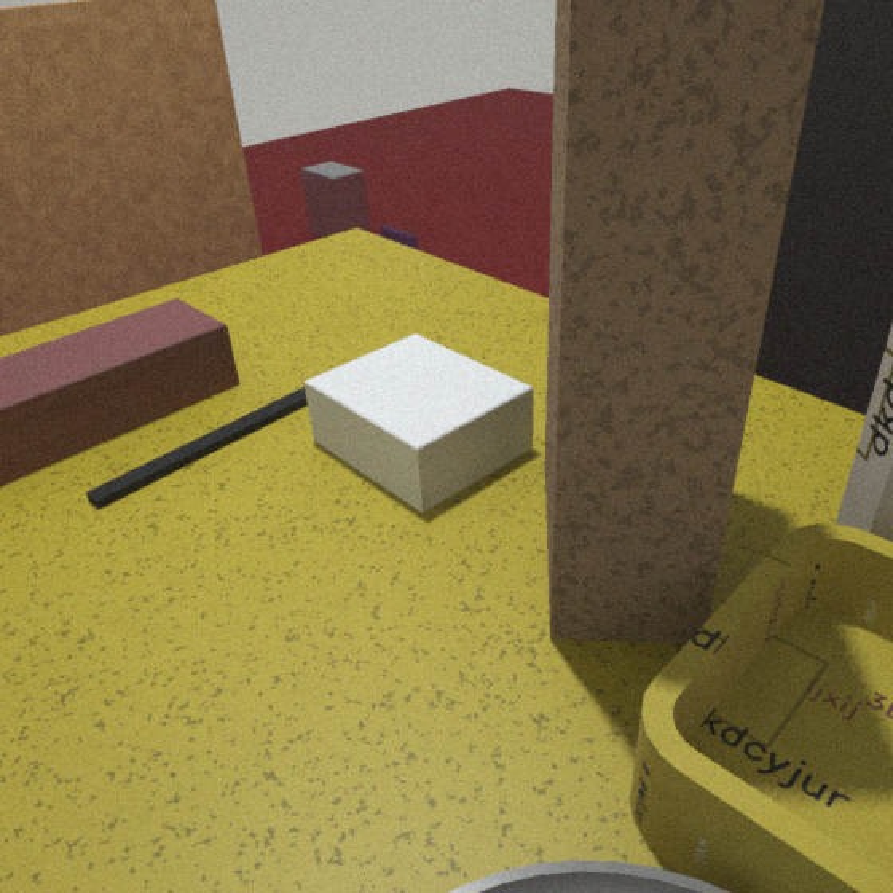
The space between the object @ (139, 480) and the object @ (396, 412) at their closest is 3.1 centimeters.
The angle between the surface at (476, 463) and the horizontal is 90°.
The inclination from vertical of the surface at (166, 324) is 90°.
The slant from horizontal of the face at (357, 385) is 0°.
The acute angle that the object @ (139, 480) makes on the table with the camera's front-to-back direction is 46°.
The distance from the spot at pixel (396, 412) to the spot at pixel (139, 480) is 12.7 centimeters.
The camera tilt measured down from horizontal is 34°.
